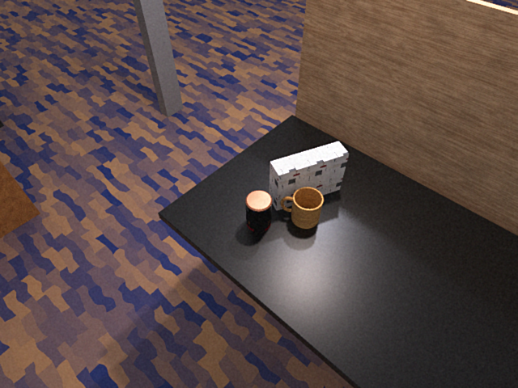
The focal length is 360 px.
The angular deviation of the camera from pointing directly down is 40 deg.
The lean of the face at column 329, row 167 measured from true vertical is 0 deg.
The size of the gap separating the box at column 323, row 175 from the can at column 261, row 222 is 34 mm.
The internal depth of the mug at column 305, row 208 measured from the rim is 88 mm.
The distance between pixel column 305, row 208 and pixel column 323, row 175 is 119 mm.
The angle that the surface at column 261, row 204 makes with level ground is 1 deg.
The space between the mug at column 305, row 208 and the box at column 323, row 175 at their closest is 8 mm.
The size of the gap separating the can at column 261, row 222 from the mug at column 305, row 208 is 36 mm.
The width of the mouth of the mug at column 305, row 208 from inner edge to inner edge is 78 mm.
